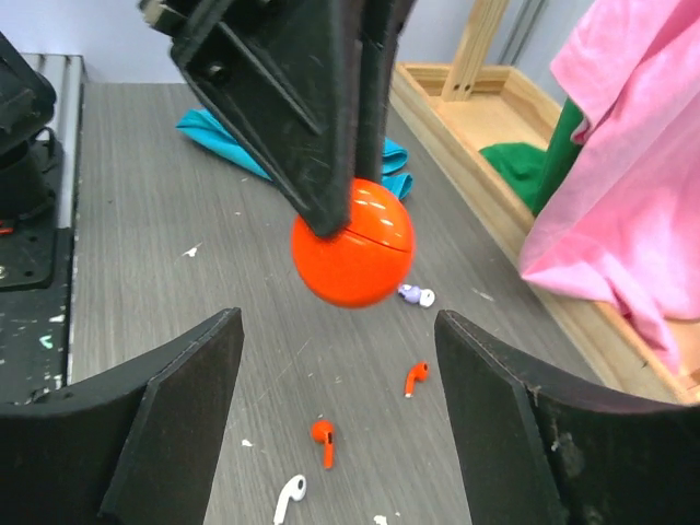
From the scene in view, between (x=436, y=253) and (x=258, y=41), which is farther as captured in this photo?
(x=436, y=253)

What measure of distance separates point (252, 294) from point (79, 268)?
0.152 m

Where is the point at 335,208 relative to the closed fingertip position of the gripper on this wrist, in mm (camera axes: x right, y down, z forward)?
(-1, -38, -2)

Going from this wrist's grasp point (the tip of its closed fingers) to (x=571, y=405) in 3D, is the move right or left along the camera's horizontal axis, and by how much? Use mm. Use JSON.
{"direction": "right", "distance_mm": 37}

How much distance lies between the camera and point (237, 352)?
0.147 meters

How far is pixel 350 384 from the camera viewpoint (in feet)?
1.146

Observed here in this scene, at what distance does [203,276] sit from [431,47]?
584 mm

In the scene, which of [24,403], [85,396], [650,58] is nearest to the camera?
[85,396]

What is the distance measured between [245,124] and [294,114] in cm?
2.0

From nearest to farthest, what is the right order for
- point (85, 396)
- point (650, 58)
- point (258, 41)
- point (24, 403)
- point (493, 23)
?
point (85, 396)
point (258, 41)
point (650, 58)
point (24, 403)
point (493, 23)

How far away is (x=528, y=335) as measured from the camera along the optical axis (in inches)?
16.42

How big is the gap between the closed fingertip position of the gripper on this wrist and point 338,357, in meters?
0.222

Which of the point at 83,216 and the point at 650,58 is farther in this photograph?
the point at 83,216

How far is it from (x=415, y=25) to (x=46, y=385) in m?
0.700

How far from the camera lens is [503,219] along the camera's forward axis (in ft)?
1.581

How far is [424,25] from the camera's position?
2.297 feet

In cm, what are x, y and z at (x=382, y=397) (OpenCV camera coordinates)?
(3.1, 10.5, 34.7)

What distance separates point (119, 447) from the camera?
0.230 feet

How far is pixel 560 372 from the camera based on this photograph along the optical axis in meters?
0.089

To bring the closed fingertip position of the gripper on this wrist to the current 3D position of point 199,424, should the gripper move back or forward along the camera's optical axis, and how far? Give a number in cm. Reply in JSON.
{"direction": "back", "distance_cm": 4.3}

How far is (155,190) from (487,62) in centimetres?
64.3

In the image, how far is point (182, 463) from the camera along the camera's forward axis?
9.6 centimetres

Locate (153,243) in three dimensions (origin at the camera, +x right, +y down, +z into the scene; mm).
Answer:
(-181, -23, 406)

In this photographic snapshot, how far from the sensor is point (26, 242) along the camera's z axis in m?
0.368

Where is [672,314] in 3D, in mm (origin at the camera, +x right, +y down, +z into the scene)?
(343, 49, 445)

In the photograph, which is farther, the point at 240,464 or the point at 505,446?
the point at 240,464

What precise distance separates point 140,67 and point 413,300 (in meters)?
0.524
